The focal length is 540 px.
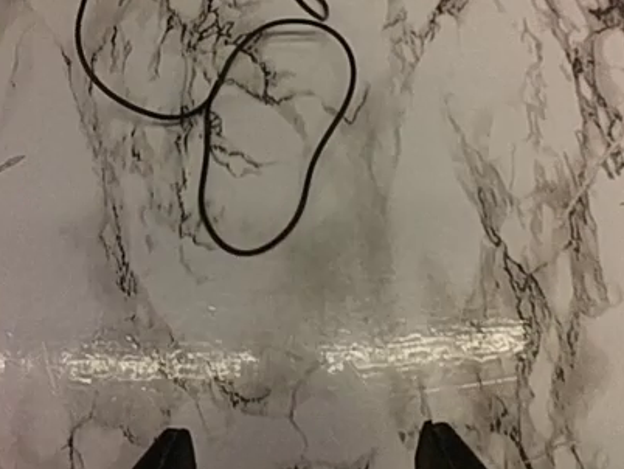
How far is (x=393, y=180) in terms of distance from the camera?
7.11 inches

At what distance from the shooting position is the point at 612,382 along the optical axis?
172mm

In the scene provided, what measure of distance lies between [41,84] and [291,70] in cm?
9.7

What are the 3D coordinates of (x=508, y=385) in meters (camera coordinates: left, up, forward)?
(-0.067, -0.053, 0.171)

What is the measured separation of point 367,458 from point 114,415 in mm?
84

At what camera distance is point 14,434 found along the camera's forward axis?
161 mm

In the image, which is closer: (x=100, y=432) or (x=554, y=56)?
(x=100, y=432)

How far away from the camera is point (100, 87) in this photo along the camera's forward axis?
0.182 metres

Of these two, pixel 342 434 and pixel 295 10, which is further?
pixel 295 10

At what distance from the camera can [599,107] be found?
0.189 m

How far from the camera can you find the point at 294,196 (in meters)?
0.178

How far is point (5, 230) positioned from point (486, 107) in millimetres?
182

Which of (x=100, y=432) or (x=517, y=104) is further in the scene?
(x=517, y=104)

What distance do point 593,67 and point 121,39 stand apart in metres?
0.189

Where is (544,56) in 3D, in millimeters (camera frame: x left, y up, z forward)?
(-93, 69, 191)

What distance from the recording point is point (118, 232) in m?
0.174

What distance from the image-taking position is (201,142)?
0.180 m

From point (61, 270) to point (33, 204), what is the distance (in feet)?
0.089

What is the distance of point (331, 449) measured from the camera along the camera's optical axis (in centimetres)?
16.6

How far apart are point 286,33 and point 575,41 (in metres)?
0.119

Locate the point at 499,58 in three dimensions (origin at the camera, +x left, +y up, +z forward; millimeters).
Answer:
(-73, 67, 190)
